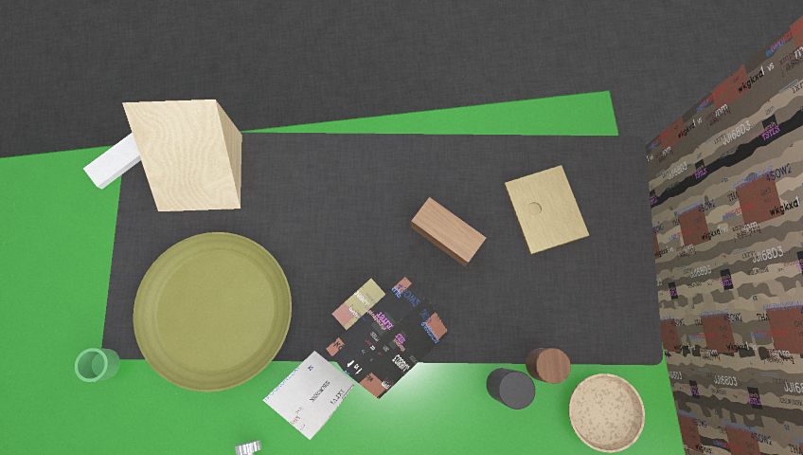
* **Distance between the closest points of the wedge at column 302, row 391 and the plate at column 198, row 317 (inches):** 1.2
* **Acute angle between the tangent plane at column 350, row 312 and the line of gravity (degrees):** 90
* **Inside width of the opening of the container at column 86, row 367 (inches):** 1.2
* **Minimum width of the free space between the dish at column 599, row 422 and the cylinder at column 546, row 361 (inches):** 0.9
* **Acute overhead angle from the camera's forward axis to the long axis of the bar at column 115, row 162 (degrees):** 50
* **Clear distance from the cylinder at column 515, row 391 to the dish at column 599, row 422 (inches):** 2.2
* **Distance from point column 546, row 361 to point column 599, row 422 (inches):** 4.4
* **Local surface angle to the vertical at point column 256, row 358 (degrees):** 66
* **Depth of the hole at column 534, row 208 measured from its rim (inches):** 0.2
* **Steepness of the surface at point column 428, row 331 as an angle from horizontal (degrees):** 63
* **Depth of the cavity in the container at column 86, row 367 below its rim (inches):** 1.1
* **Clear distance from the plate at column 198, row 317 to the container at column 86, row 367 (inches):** 1.2
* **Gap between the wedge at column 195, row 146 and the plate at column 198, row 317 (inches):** 1.4
